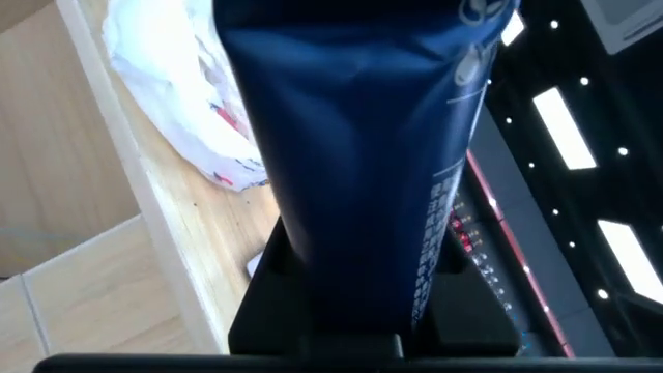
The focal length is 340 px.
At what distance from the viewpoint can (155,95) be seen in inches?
11.29

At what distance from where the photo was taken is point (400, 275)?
60mm

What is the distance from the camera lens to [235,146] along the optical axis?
340 mm

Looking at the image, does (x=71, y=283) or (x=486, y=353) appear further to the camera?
(x=71, y=283)

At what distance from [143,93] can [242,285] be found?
0.201m

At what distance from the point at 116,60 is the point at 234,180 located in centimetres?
16.3

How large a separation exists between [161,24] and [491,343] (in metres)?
0.345

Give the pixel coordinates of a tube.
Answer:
(362, 135)

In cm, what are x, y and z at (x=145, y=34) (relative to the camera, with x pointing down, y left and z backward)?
(-12.9, 15.8, -28.9)

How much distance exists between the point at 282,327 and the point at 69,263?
307 mm

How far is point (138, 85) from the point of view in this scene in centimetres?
28.3

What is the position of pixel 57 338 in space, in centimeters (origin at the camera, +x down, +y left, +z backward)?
(13.0, 23.2, -28.7)

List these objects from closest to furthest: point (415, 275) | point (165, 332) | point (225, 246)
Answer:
1. point (415, 275)
2. point (165, 332)
3. point (225, 246)

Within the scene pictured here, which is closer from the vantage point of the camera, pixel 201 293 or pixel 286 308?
pixel 286 308

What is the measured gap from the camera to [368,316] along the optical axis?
0.066 metres

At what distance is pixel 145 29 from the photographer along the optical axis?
29.0 cm

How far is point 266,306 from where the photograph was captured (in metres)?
0.073

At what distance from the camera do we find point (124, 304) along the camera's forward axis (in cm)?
27.7
